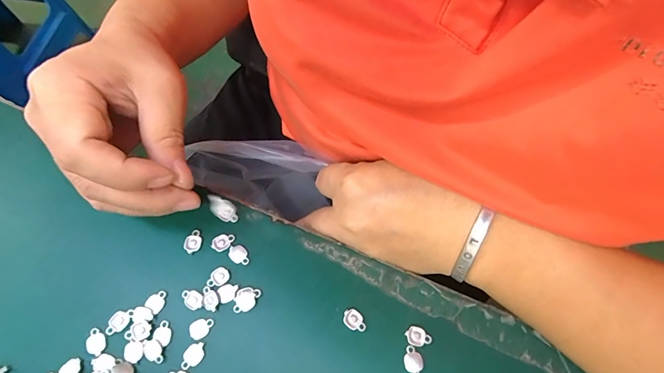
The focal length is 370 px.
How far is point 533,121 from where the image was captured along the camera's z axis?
0.525 feet

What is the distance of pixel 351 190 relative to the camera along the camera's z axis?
0.690 feet

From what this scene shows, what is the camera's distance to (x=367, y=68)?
7.30 inches

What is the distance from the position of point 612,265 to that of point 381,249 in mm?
111

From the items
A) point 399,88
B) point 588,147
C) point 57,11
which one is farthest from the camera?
point 57,11

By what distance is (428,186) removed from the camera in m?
0.20

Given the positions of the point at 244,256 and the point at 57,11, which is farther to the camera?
the point at 57,11

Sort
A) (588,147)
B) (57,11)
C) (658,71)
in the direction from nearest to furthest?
(658,71), (588,147), (57,11)

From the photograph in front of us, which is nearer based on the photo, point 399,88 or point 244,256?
point 399,88

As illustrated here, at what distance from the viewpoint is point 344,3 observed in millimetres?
180

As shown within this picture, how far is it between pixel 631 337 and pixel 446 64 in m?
0.15

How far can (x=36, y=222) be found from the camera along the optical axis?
235 millimetres

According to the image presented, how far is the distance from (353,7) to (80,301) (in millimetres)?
221

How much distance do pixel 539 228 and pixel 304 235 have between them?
129 millimetres

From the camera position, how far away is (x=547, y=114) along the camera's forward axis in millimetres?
155

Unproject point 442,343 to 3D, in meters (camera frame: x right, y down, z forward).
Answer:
(0.061, 0.087, 0.205)

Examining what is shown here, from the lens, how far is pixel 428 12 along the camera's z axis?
6.79 inches

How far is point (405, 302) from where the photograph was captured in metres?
0.21

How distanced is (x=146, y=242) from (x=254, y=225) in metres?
0.07

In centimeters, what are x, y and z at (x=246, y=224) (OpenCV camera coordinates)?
(-5.3, 2.4, 23.1)

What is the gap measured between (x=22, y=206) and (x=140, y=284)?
10.1 centimetres

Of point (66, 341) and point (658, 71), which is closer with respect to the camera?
point (658, 71)

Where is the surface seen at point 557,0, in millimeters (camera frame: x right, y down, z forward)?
(78, -65, 129)
